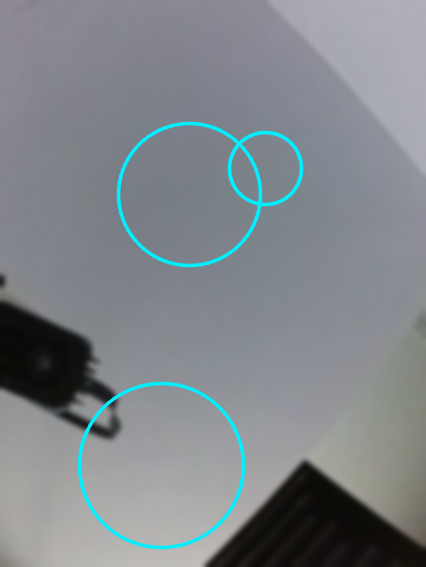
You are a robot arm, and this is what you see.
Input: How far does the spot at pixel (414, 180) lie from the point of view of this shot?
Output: 86.9 centimeters
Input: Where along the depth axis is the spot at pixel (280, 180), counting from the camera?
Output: 80.7 centimeters
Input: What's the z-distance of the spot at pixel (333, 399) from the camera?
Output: 84.5 centimeters
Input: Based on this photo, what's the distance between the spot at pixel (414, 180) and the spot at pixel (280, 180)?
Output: 26.6 centimeters
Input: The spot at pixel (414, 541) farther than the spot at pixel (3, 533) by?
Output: 95.0 centimeters
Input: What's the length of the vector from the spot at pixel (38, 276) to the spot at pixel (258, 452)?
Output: 44.7 centimeters
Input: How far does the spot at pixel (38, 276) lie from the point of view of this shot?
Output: 72.4 centimeters
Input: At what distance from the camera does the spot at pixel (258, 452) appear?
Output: 81.7 centimeters
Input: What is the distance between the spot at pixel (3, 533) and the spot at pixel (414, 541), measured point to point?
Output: 155.9 centimeters
